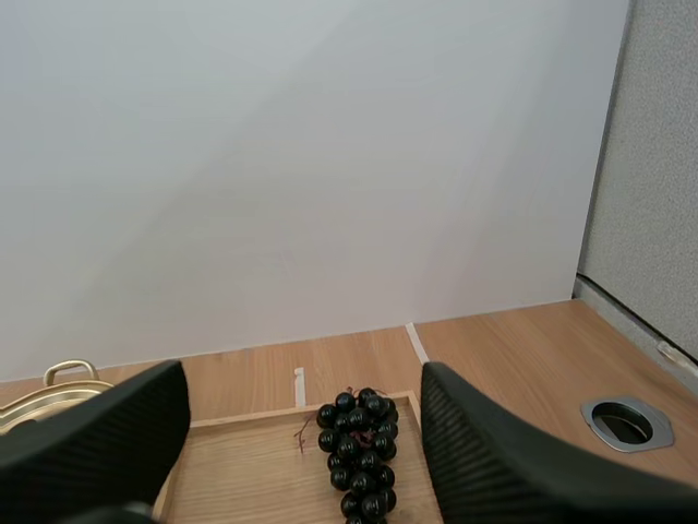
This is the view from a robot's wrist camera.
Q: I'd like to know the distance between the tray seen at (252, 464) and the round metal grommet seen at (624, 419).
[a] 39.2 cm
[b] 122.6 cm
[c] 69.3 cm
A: a
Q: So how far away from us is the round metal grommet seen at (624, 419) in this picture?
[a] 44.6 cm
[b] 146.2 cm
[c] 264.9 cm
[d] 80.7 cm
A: a
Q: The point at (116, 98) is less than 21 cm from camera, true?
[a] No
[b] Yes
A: a
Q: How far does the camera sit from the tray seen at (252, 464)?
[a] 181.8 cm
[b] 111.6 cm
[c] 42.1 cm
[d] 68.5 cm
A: c
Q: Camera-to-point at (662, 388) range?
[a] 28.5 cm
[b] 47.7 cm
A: b
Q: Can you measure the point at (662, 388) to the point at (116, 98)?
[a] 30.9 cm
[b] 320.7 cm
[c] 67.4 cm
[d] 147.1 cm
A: c
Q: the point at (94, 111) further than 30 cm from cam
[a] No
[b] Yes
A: b
